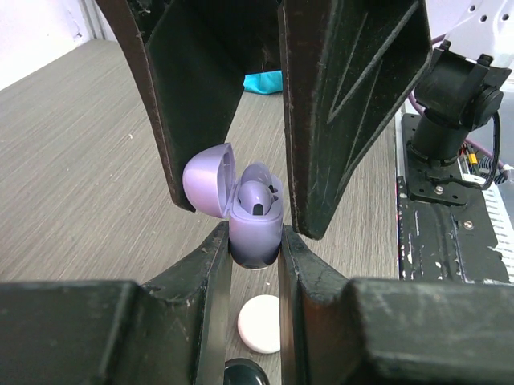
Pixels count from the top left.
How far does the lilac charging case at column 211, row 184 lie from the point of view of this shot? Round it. 11 centimeters
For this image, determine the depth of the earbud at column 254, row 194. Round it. 11 centimeters
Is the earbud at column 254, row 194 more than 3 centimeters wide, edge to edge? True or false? false
